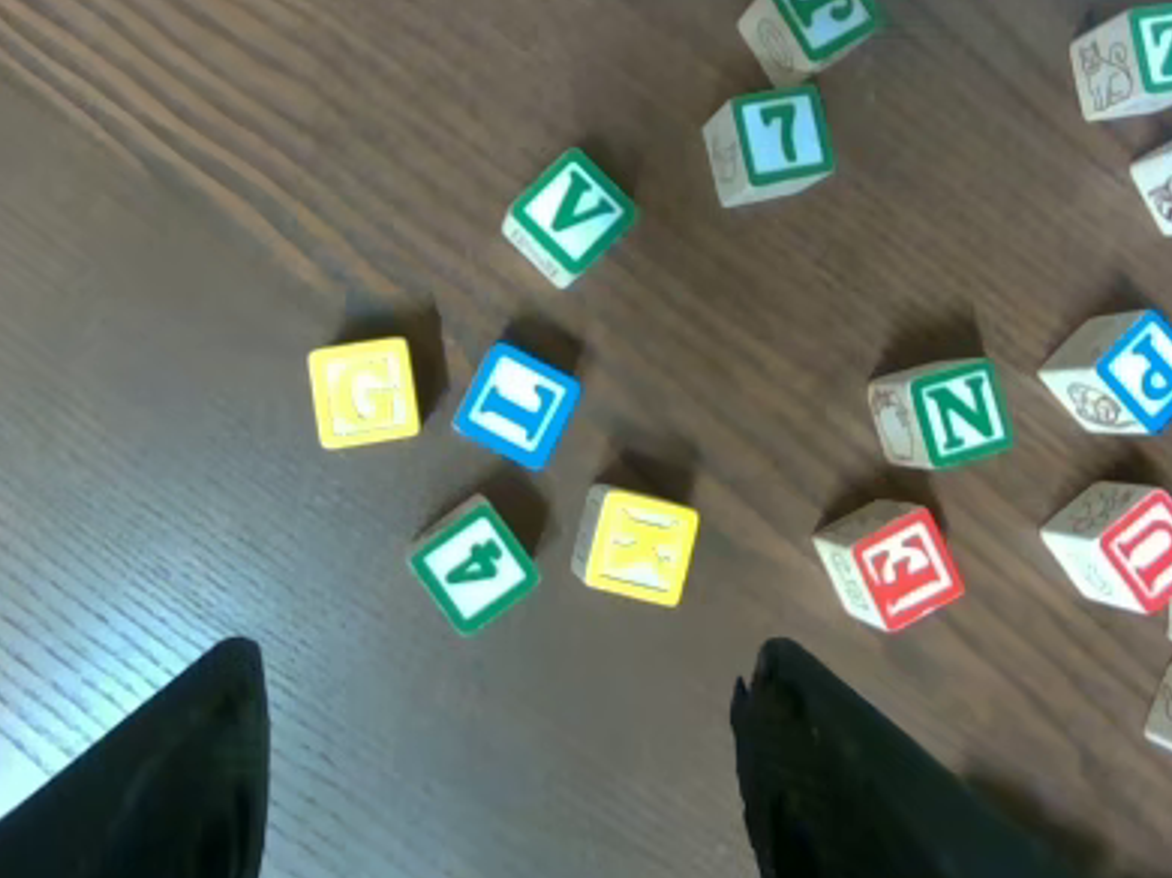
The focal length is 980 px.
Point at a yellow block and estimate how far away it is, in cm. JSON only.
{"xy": [359, 371], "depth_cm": 29.5}
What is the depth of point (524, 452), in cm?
29.7
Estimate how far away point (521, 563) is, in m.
0.29
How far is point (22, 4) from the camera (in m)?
0.32
